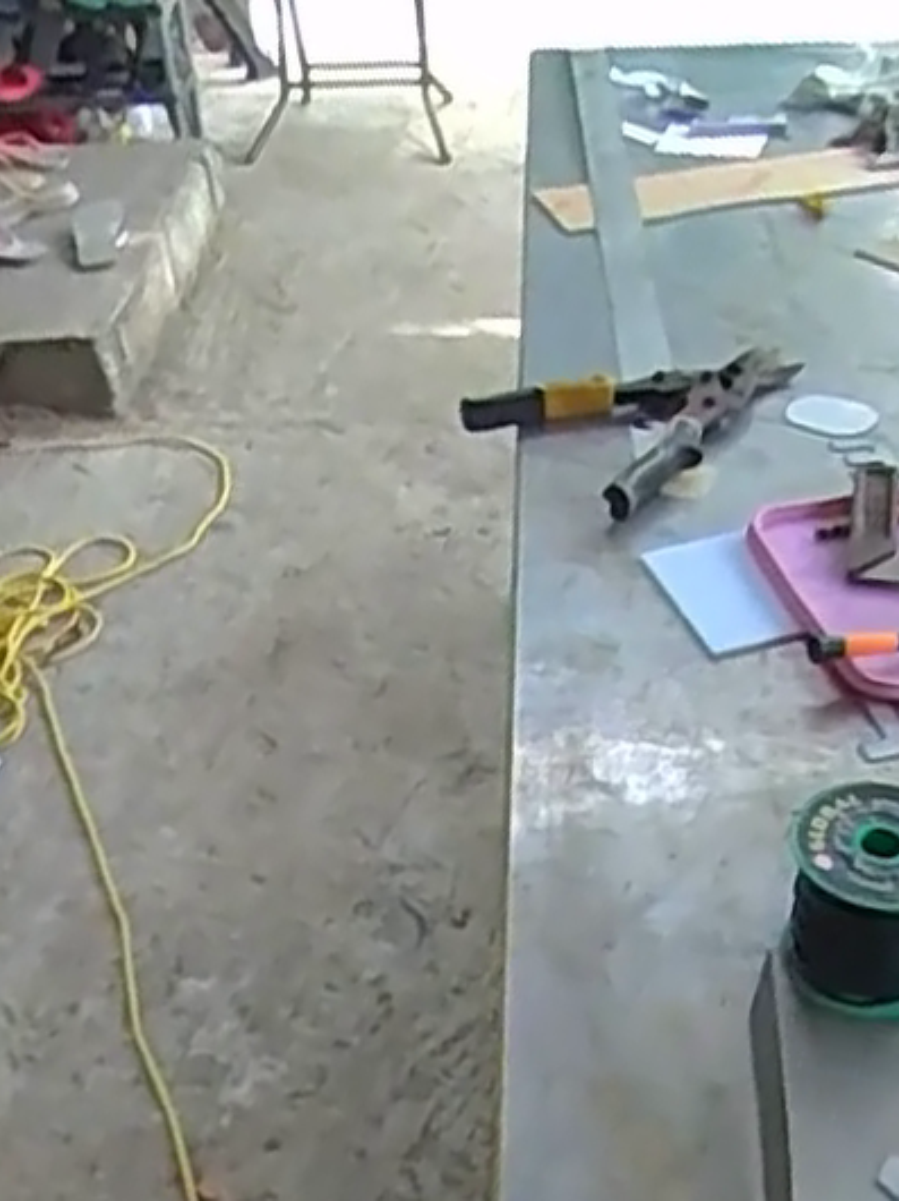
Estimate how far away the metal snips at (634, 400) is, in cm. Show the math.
Opposite edges: (461, 424), (803, 368)
Actual size ≈ 23.7 cm
Size in pixels = √((803 - 461)² + (424 - 368)²) = 347 px
Focal length ≈ 1500 px
Distance from the camera = focal length × actual size / size in pixels = 1500 × 23.7 / 347 = 102.4 cm
